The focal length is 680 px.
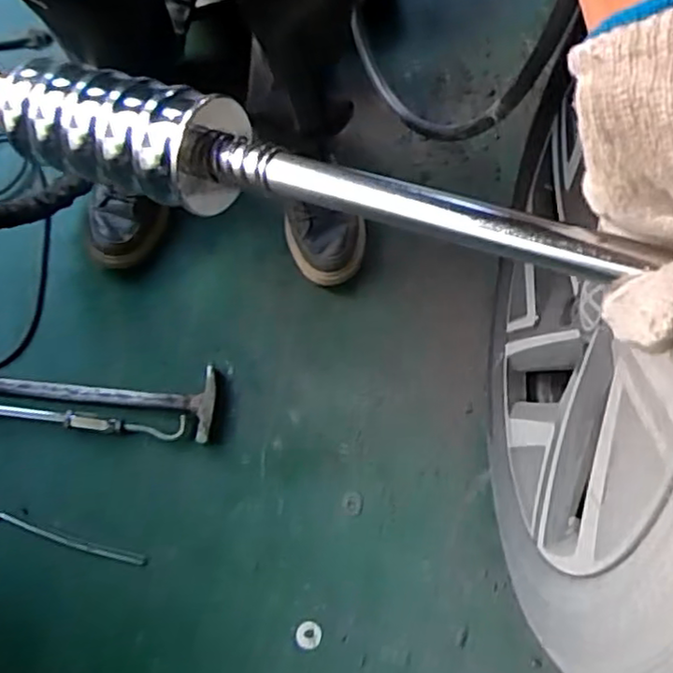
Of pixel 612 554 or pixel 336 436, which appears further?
pixel 336 436

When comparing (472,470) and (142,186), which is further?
(472,470)

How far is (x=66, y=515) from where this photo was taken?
80.8 centimetres

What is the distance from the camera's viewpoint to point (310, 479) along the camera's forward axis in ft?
2.815

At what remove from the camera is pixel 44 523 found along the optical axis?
2.658 ft

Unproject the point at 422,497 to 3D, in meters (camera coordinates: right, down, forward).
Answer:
(0.109, 0.203, 0.858)

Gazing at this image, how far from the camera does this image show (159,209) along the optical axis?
929mm

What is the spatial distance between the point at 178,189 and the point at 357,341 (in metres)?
0.665

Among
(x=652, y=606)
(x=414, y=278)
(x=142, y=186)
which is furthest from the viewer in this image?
(x=414, y=278)

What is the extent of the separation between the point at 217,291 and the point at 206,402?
0.156 metres

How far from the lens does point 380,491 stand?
860mm

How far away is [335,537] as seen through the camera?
0.841 meters

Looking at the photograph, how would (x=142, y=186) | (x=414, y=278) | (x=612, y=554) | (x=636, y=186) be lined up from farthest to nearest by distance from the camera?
(x=414, y=278) → (x=612, y=554) → (x=142, y=186) → (x=636, y=186)

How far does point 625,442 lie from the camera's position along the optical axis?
1.530ft

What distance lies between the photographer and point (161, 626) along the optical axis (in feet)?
2.626

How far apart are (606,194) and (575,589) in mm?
413

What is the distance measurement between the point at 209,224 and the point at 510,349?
17.28 inches

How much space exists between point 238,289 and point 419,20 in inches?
20.52

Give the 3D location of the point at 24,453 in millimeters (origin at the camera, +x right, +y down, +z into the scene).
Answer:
(-390, 147, 849)

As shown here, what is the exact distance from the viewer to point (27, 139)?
0.281 metres

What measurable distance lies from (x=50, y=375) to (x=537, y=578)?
2.086ft

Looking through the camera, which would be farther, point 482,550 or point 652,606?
point 482,550

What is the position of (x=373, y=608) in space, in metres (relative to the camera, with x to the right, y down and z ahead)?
(0.044, 0.326, 0.819)
